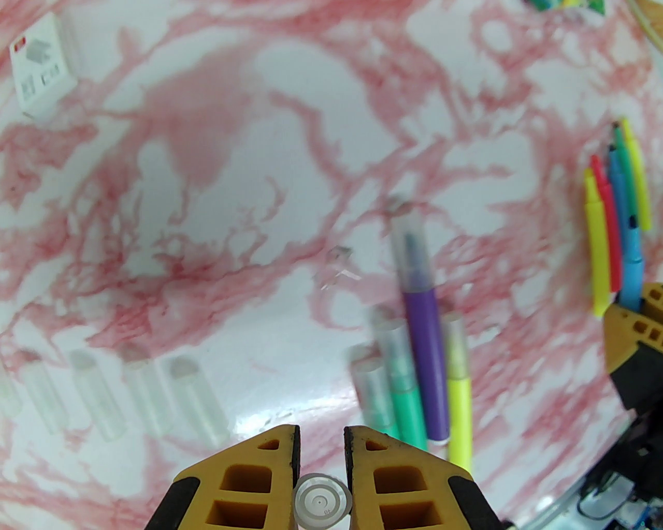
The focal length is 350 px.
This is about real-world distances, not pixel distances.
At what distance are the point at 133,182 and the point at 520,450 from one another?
12.51 inches

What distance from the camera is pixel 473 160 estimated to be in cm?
17.2

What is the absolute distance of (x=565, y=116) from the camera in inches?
7.48

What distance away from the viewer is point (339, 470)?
0.175 meters

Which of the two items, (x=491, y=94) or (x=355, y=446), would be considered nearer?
(x=355, y=446)

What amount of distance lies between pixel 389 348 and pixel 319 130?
10.6 cm

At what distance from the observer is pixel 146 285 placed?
0.140 metres

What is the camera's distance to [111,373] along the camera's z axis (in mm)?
139

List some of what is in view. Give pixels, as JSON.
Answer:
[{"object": "clear cap", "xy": [321, 500]}]

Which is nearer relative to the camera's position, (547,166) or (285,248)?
(285,248)

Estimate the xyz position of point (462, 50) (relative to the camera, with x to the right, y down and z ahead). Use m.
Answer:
(0.083, -0.127, 0.163)

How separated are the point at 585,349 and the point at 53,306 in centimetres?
36.7

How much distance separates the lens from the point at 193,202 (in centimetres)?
14.1

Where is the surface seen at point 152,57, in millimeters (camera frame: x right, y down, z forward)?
(-79, -98, 126)

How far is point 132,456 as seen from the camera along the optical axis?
0.145 meters

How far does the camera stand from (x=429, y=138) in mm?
164

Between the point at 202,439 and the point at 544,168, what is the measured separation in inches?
10.14

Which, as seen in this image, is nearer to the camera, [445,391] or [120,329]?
[120,329]
